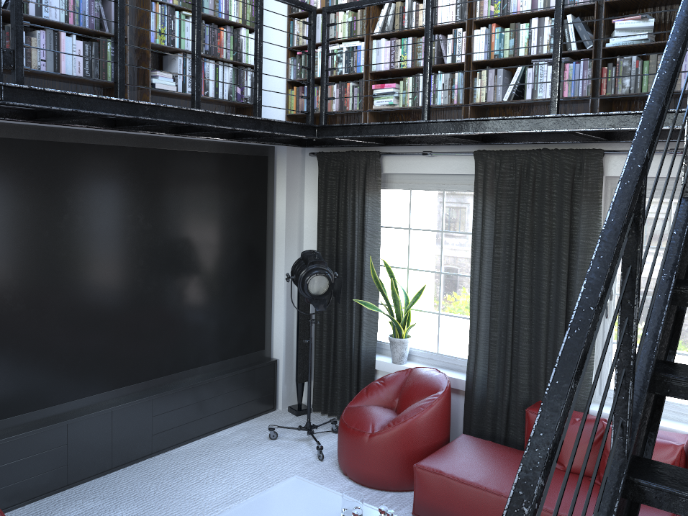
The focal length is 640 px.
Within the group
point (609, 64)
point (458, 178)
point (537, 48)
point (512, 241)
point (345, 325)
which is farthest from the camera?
point (345, 325)

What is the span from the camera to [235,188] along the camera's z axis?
5414 millimetres

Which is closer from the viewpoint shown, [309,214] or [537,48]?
[537,48]

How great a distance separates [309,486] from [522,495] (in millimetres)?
3325

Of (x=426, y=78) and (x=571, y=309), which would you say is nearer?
(x=426, y=78)

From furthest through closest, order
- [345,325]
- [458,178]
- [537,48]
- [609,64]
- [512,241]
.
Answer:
1. [345,325]
2. [458,178]
3. [512,241]
4. [537,48]
5. [609,64]

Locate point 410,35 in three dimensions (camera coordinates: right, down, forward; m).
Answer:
(0.52, -1.75, 4.94)

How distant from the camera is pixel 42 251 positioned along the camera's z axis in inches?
164

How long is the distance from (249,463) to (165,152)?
7.94 feet

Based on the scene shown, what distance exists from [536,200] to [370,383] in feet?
6.33

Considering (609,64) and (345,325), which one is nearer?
(609,64)

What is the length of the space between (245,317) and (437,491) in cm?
238

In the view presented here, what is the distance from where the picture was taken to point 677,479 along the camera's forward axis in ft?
4.25

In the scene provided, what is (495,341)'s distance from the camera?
15.5ft

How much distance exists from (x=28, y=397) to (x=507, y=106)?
150 inches

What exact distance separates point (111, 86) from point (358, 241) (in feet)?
7.57

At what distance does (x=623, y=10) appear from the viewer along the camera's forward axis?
408 cm

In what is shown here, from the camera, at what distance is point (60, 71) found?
3742 mm

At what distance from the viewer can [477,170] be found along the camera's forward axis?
187 inches

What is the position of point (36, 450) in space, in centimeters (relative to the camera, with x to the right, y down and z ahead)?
(-199, 124, 419)

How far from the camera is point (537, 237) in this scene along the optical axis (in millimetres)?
4508

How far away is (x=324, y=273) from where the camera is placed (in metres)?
4.75

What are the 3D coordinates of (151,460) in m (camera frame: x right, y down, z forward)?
(-1.44, 1.52, 4.85)
